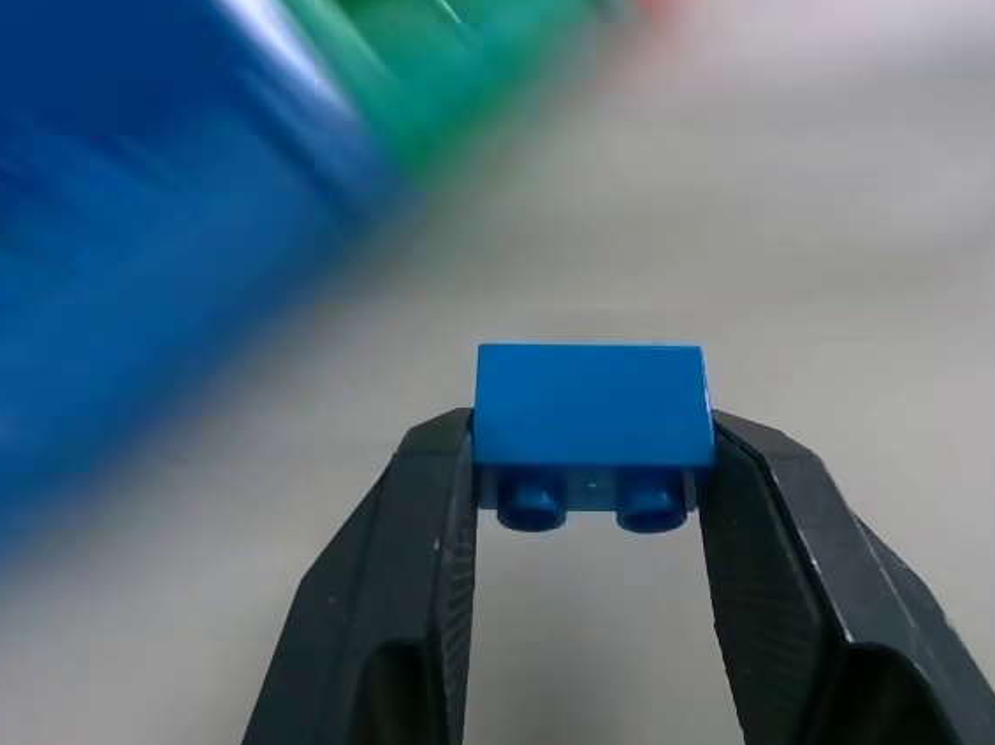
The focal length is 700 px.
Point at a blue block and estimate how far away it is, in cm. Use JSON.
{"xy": [584, 427], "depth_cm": 9.1}
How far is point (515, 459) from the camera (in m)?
0.089
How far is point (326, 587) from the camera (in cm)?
6.5
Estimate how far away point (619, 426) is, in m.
0.091
